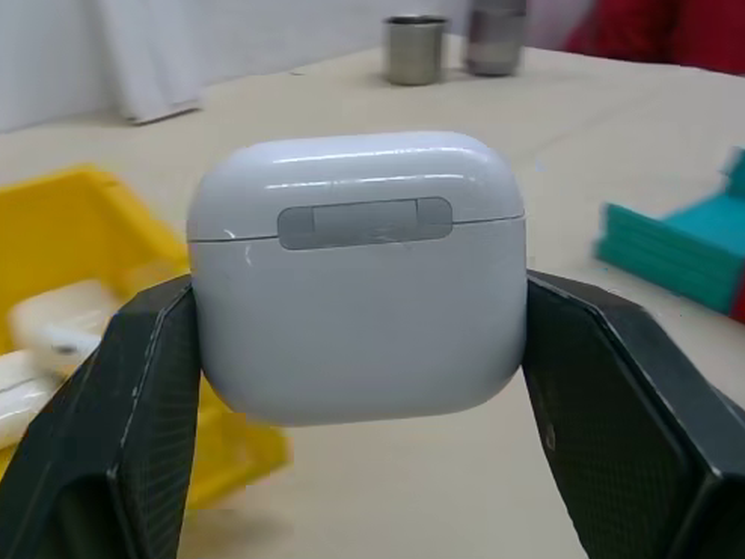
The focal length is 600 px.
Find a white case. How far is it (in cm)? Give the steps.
Position in the image: (359, 259)
Edges: (194, 291), (525, 265)
Size in the image = √((525 − 194)² + (291 − 265)²) = 332 px
Physical size ≈ 5.0 cm
Distance = focal length × physical size / size in the image = 600 × 5.0 / 332 = 9.0 cm
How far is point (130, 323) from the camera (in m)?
0.08
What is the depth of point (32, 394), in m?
0.23
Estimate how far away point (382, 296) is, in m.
0.09
